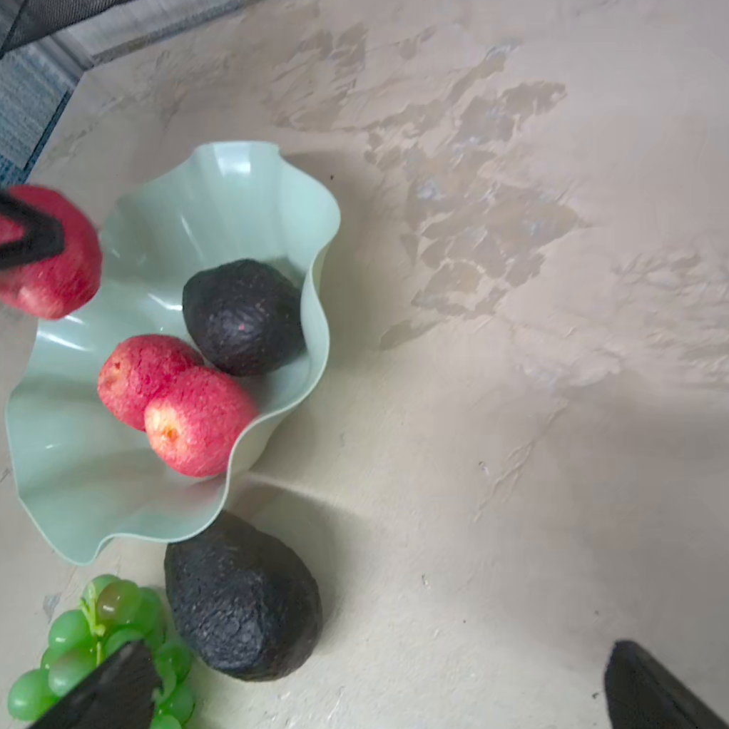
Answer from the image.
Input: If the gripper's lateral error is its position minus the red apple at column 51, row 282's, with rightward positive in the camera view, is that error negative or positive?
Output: positive
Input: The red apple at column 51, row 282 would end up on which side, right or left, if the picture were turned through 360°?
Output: left
